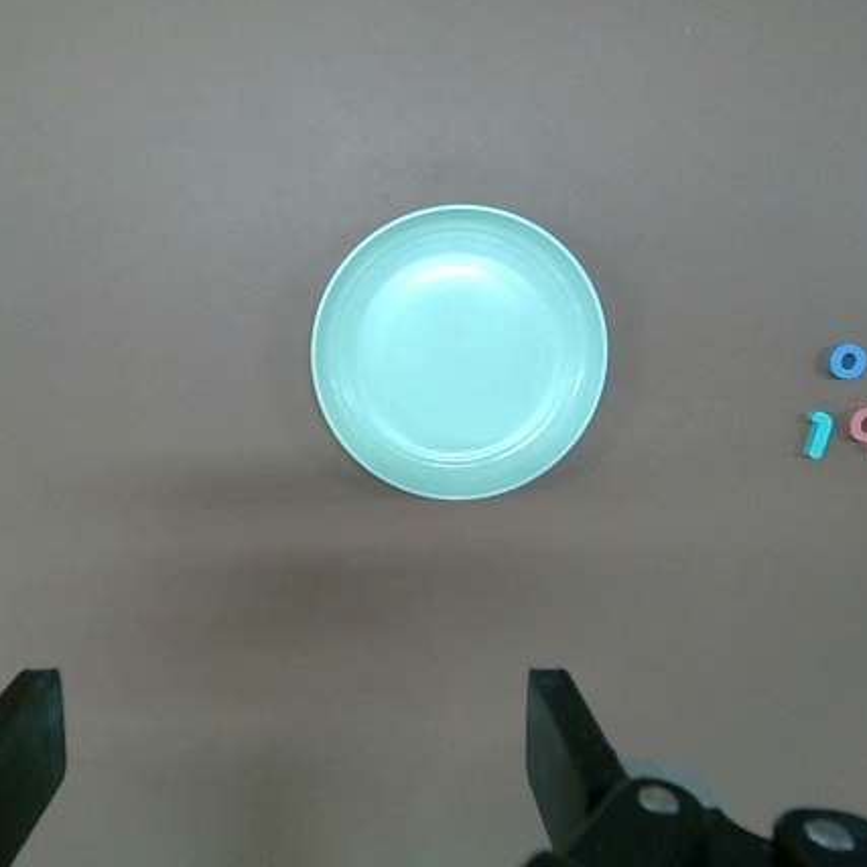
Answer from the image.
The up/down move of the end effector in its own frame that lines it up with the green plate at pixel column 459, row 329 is 6.9 centimetres up.
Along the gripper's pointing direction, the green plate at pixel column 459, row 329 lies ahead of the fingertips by 38.2 centimetres.
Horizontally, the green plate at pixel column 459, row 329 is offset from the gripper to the right.
